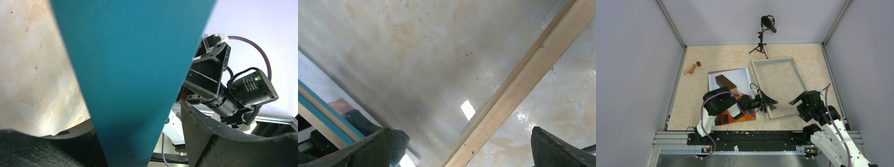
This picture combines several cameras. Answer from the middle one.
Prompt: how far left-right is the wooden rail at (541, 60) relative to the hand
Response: 5.2 centimetres to the right

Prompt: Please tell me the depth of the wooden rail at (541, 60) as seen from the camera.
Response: 15.2 centimetres

